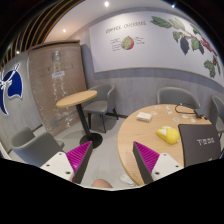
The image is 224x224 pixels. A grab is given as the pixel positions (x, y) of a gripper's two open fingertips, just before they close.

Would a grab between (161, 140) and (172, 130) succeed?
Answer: Yes

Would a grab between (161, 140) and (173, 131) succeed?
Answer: Yes

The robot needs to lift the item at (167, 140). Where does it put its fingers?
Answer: [[163, 143], [180, 136]]

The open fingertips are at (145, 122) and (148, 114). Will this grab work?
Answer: Yes

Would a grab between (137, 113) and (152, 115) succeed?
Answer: No

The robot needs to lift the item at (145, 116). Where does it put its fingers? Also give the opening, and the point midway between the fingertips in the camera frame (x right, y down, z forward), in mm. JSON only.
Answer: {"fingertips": [[135, 119], [152, 117]], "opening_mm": 87, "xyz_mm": [153, 32, 400]}

